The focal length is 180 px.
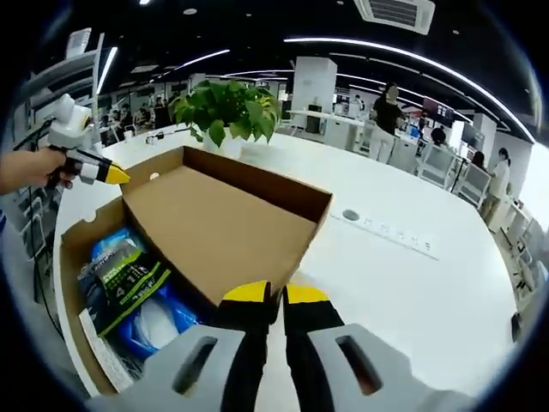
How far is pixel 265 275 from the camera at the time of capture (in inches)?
6.10

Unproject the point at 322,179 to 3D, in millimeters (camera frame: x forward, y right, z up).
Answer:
(531, 140, 70)

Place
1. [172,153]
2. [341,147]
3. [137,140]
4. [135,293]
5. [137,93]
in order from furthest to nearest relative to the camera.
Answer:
[137,93]
[341,147]
[137,140]
[172,153]
[135,293]

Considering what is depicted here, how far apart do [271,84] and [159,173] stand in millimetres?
6380

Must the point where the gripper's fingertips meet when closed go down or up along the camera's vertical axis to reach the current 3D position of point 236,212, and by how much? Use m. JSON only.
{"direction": "up", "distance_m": 0.043}

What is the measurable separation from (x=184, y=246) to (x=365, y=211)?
39.4cm

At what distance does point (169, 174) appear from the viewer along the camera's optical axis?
11.87 inches

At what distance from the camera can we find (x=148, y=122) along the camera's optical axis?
4.241m

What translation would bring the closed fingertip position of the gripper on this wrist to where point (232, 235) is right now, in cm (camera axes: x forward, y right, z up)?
(6.5, -5.9, 1.9)

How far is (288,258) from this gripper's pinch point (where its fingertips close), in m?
0.046

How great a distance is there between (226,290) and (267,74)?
671.0 centimetres

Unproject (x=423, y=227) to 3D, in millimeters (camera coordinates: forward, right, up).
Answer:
(361, 394, -64)

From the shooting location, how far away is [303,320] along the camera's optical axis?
0.218 ft

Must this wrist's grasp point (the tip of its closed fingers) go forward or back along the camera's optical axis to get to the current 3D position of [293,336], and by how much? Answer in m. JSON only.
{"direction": "back", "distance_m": 0.069}

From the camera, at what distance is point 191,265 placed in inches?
6.02

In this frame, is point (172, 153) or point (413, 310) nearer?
point (413, 310)

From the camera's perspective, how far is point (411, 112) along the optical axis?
4.308 metres

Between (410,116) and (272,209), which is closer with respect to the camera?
(272,209)

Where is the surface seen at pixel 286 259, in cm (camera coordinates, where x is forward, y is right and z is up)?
(17.3, 1.1, -5.6)

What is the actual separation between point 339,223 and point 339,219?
1.6cm

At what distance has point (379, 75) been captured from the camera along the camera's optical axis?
4.067 m

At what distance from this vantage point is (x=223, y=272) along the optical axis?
152 mm

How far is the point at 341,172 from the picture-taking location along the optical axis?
60.3cm

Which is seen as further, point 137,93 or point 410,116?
point 410,116

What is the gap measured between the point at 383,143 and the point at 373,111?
1.638ft

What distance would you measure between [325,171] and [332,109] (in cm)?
518.2

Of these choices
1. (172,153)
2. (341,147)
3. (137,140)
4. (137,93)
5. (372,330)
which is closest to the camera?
(372,330)
